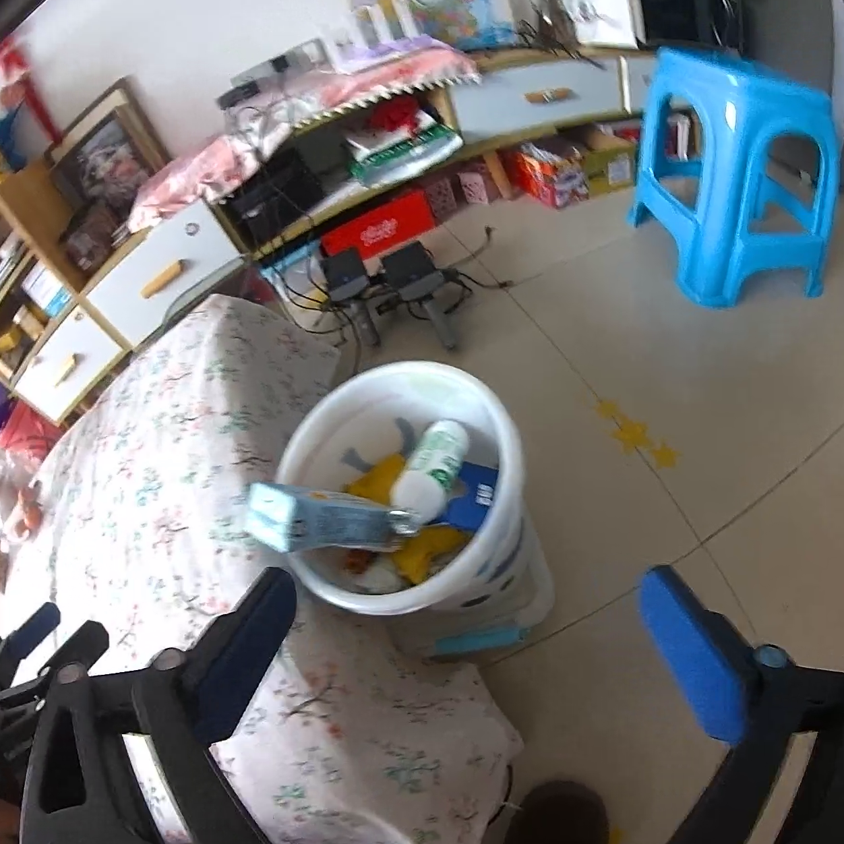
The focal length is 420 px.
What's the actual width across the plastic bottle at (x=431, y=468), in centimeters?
3.9 centimeters

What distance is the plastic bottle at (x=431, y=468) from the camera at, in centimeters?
30.7 centimeters

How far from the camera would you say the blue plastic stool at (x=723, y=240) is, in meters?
0.553 meters

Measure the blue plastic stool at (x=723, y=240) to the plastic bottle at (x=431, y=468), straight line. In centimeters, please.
65.0 centimeters

